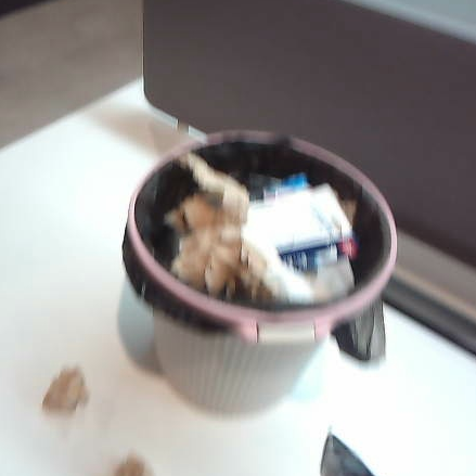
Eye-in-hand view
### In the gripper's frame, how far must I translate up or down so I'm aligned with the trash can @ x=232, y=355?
down by 24.2 centimetres

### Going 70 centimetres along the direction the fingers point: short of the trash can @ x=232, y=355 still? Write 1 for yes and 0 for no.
0

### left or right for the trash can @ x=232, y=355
right

